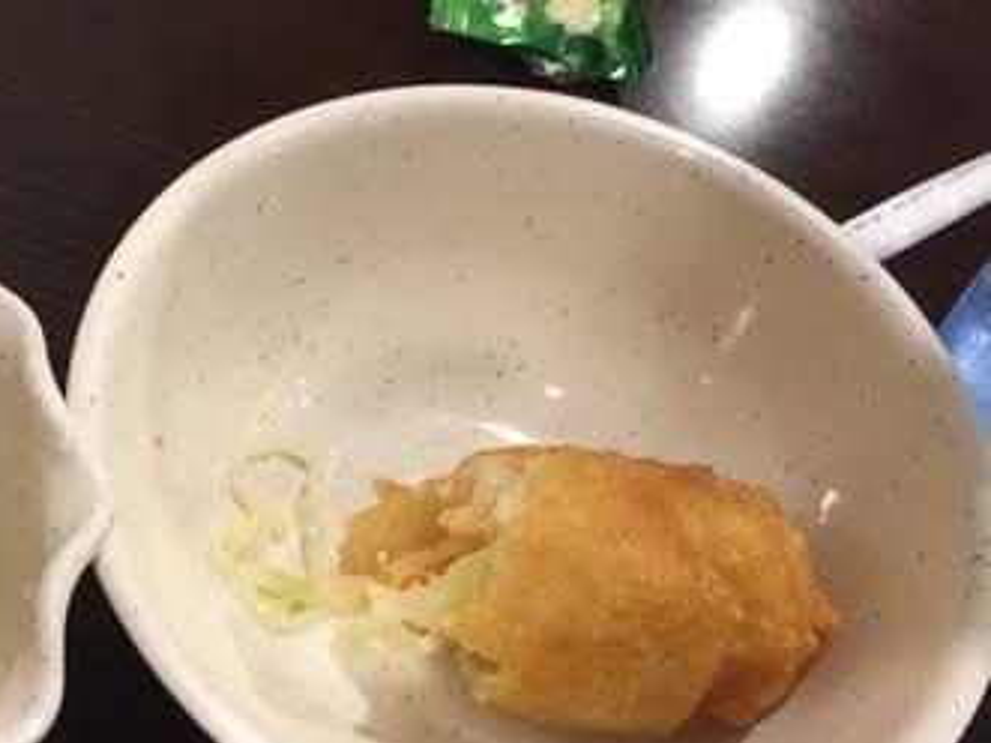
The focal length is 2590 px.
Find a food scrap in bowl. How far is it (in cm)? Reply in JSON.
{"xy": [558, 585], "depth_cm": 38.9}
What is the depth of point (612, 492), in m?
0.397
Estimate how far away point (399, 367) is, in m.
0.460
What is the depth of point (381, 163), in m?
0.439
